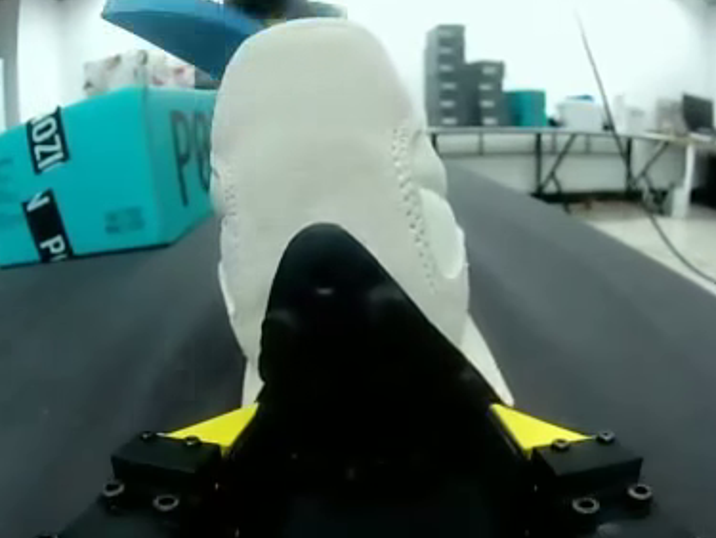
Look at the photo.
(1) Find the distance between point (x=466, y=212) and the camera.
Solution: 0.397 meters.
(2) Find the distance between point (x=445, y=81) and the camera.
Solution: 2.531 meters.
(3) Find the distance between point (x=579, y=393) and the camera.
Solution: 0.133 meters.
